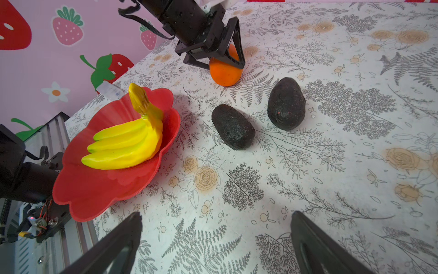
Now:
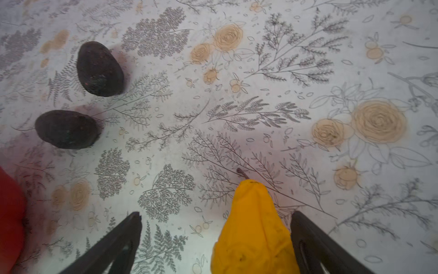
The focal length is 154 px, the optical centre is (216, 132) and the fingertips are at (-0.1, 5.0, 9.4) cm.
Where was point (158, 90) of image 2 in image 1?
[326, 156]
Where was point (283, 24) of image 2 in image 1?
out of view
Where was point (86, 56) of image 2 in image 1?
[292, 93]
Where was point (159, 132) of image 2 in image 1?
[310, 195]
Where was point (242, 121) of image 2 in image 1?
out of view
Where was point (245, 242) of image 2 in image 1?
out of view
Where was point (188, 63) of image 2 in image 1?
[378, 157]
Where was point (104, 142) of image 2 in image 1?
[248, 156]
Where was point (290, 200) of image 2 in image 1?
out of view
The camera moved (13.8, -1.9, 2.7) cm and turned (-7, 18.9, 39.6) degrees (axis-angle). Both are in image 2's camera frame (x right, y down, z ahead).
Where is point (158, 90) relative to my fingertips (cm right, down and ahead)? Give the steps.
Same point in image 1: (326, 156)
Lens distortion: small
Corrected for the turn = (326, 156) rotated by (7, -18.9, -39.6) degrees = (252, 87)
Shift in x = 252 - 158 = 94 px
Pixels from centre = 252 - 216 = 36 px
Depth = (focal length * move right - pixels from centre * move ahead) / shift = (154 * 13.8 - 36 * 2.7) / 94 = (2125.2 - 97.2) / 94 = 2028 / 94 = 21.6 cm
Right of the camera ~ -8.1 cm
Down from the camera ~ -5.5 cm
Offset = (right, down, depth) - fingertips = (-8.1, -5.5, 21.6) - (-0.1, 5.0, 9.4) = (-8.0, -10.5, 12.2) cm
If I closed now, would that point be between the fingertips? no
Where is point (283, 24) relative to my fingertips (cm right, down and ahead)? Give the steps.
Same point in image 1: out of view, so can't triangulate
Estimated depth ~ 18.6 cm
Right of the camera ~ 8.2 cm
Down from the camera ~ -12.3 cm
Offset = (right, down, depth) - fingertips = (8.2, -12.3, 18.6) - (-0.1, 5.0, 9.4) = (8.3, -17.3, 9.2) cm
If I closed now, would that point be between the fingertips? no
